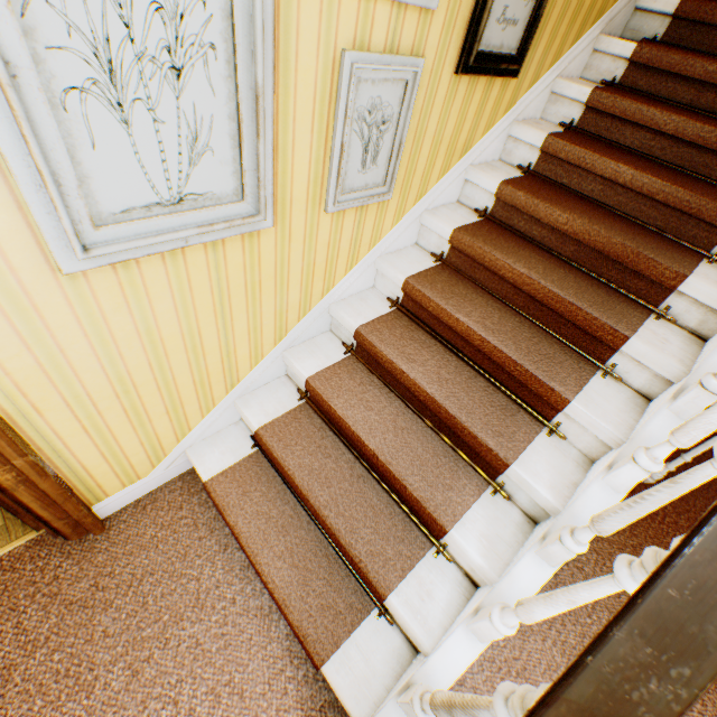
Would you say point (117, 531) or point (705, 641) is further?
point (117, 531)

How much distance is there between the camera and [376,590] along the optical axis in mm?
1623

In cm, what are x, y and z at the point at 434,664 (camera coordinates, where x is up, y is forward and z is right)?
(-125, 146, 31)

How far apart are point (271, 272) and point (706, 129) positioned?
2.41 m

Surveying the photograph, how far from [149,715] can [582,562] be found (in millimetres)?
2502

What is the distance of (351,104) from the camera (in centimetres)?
142

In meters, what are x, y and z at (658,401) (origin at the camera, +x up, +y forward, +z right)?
(-0.20, 1.64, 1.37)

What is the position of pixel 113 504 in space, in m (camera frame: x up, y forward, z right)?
(-0.82, 2.02, -1.38)

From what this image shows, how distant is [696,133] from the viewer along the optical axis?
76.2 inches

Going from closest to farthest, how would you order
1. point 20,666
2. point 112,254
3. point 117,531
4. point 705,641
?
point 705,641 < point 112,254 < point 20,666 < point 117,531

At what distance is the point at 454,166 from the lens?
2176 mm

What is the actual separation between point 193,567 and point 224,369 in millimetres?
1096

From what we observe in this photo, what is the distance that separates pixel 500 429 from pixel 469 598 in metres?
0.79

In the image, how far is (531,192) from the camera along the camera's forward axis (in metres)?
2.09

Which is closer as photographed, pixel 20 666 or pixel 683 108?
pixel 20 666

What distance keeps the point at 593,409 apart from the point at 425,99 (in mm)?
1643

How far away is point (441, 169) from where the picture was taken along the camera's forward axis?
2.12m

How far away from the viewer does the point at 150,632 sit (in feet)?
5.73

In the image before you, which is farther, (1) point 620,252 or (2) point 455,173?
(2) point 455,173

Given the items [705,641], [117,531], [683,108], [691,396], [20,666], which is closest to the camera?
[705,641]

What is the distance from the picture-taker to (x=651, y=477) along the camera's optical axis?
2.78m

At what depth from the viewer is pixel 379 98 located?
4.91 ft

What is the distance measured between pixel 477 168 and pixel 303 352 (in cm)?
159
